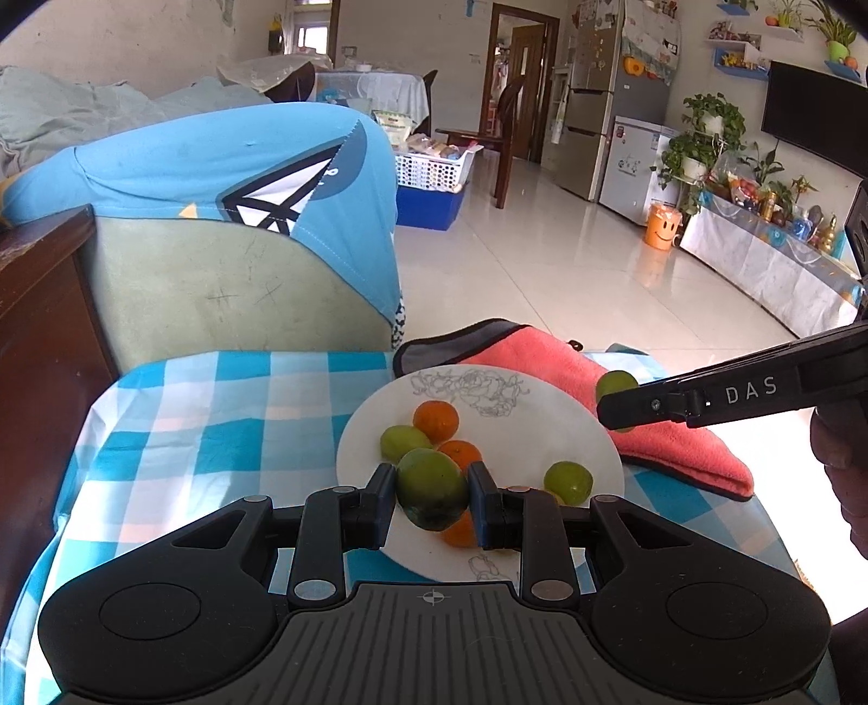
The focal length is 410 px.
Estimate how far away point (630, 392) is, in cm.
18.0
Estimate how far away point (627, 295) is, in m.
1.420
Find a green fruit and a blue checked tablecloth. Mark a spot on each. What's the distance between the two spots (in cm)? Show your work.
Green fruit: pixel (433, 488), depth ≈ 13.8 cm
Blue checked tablecloth: pixel (217, 429), depth ≈ 29.7 cm
Difference across the image ≈ 17.8 cm
Depth difference = 29.7 − 13.8 = 15.9 cm
Total distance = √(difference across the image² + depth difference²) = √(17.8² + 15.9²) = 23.9 cm
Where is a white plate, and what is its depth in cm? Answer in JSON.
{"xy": [543, 412], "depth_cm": 32.6}
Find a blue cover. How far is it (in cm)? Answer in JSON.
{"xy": [244, 217], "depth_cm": 29.7}
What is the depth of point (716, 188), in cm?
179.6
